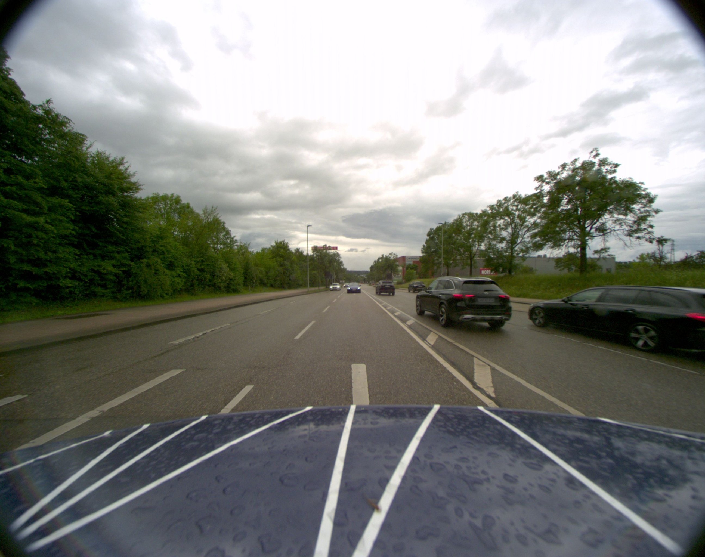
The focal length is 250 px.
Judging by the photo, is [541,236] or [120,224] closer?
[120,224]

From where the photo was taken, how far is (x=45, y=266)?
37.6ft

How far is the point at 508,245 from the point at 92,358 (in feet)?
118

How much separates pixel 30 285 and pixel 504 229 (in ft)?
122

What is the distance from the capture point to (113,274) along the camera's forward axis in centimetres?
1505

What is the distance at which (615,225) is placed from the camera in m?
19.4

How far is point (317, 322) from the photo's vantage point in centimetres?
1005

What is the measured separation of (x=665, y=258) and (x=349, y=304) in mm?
70209

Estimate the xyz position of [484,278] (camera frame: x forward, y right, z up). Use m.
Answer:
(34.78, 18.38, 0.41)

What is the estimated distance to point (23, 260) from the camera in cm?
1058

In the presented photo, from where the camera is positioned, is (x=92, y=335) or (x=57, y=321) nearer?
(x=92, y=335)

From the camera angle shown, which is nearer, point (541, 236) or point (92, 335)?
point (92, 335)

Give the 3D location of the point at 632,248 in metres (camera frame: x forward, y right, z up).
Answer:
(17.07, 19.19, 2.23)

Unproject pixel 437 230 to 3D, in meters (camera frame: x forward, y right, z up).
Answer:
(48.93, 16.50, 10.00)

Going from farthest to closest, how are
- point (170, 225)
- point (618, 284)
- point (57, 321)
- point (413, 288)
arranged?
point (413, 288) → point (170, 225) → point (618, 284) → point (57, 321)

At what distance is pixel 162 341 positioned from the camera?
7.45 m

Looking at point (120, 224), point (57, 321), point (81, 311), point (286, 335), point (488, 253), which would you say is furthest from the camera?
point (488, 253)

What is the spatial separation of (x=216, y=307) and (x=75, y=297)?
7247 mm

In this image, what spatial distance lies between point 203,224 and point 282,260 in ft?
77.3

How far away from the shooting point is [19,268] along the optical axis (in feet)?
34.2

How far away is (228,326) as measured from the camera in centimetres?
983

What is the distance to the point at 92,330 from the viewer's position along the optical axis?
339 inches

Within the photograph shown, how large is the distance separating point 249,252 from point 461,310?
126ft
